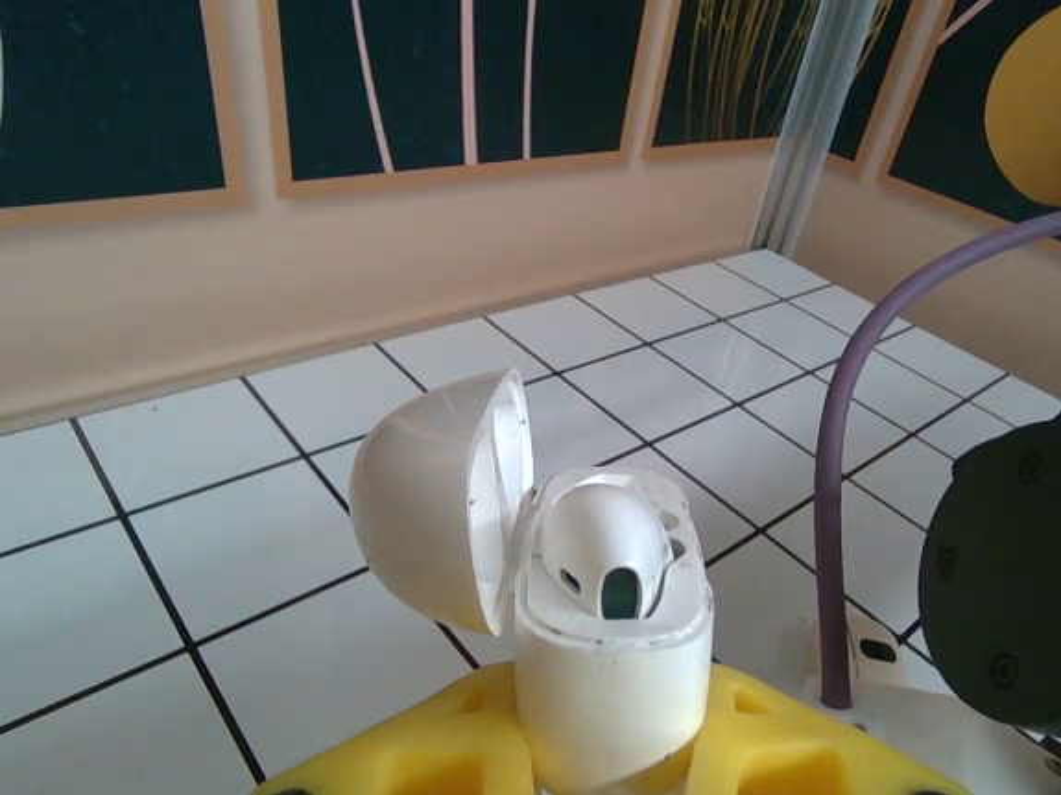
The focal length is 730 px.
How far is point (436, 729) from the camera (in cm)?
7.5
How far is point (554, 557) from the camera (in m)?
0.07
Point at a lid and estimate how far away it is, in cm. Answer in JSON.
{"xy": [440, 484], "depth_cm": 8.4}
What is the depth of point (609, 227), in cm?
71.9
